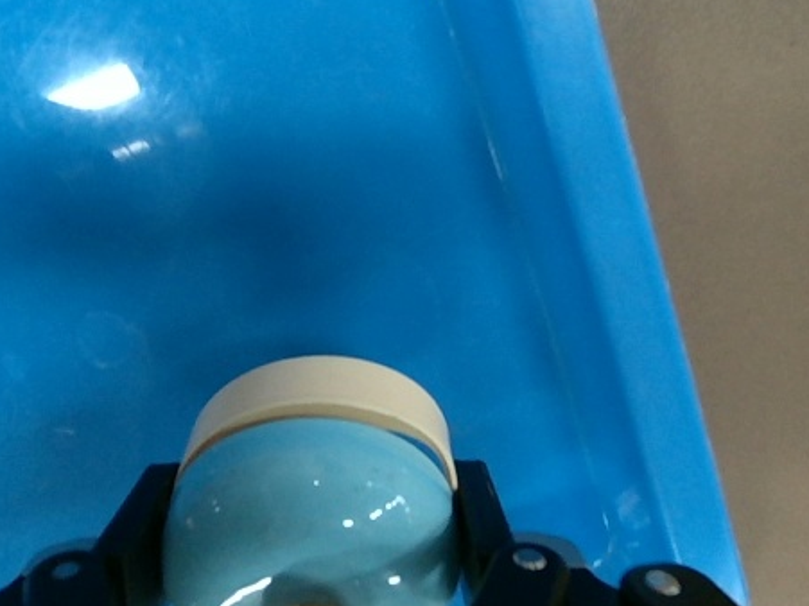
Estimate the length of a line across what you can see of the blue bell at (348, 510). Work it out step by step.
Actual span ≈ 5.0 cm
Endpoints: (169, 510), (454, 510)
Span in the image = 454 - 169 = 285 px
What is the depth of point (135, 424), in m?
0.194
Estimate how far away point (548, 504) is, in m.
0.185
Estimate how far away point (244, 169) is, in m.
0.170
